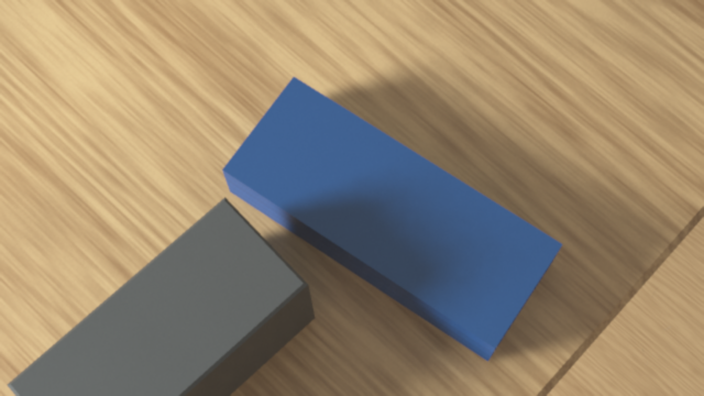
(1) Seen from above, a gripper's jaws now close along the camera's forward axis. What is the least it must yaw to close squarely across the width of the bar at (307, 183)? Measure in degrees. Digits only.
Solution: 34
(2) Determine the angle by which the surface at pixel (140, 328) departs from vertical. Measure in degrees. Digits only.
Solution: 90
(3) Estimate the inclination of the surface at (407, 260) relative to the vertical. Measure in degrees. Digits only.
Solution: 90
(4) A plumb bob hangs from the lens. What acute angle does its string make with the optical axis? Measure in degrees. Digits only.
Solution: 19
